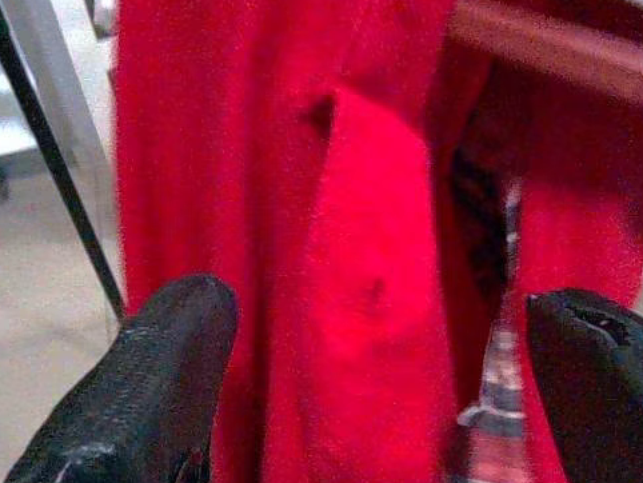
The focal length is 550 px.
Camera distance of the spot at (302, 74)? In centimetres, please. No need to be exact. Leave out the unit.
13
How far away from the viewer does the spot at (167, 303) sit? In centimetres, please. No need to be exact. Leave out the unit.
8
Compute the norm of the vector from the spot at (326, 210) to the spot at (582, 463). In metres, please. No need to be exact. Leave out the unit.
0.07
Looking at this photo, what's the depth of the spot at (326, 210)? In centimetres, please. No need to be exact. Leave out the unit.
13
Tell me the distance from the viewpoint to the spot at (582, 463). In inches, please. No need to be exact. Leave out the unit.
3
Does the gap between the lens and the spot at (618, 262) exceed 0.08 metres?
yes
